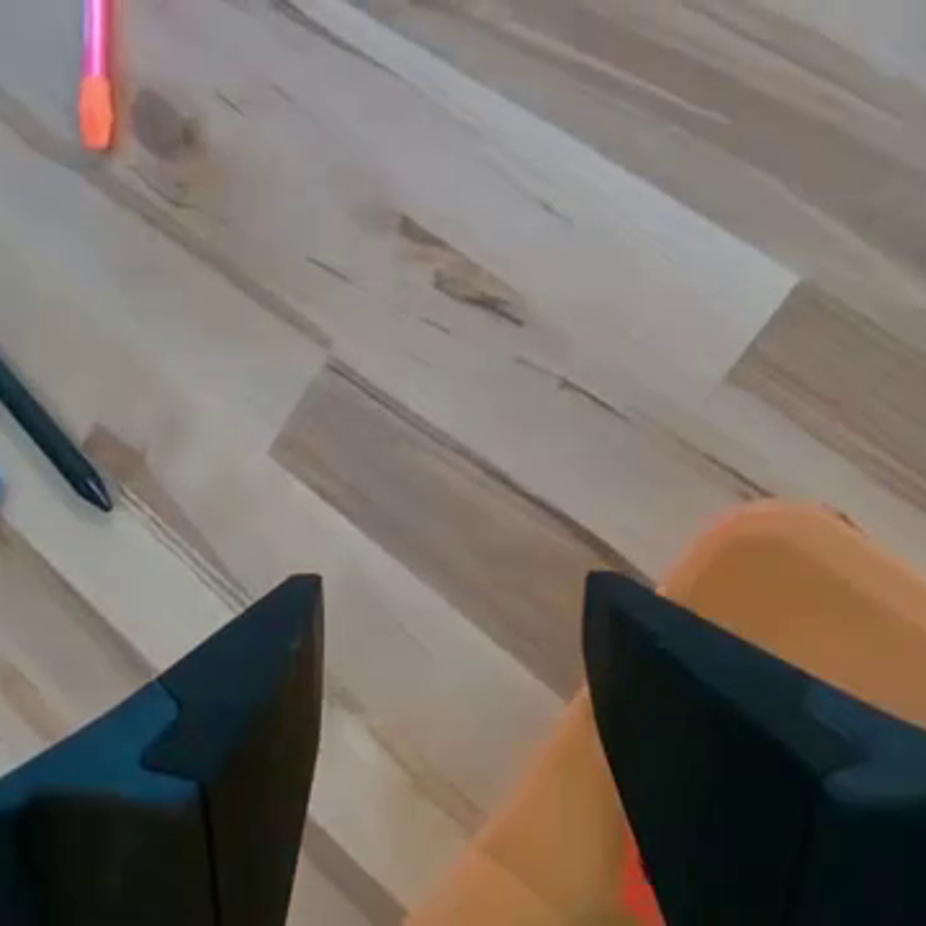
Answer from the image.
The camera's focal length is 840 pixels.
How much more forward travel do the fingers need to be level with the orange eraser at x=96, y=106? 222 mm.
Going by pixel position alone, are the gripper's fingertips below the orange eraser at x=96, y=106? Yes.
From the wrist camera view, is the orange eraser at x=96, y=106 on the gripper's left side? Yes.
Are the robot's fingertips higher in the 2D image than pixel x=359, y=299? No.
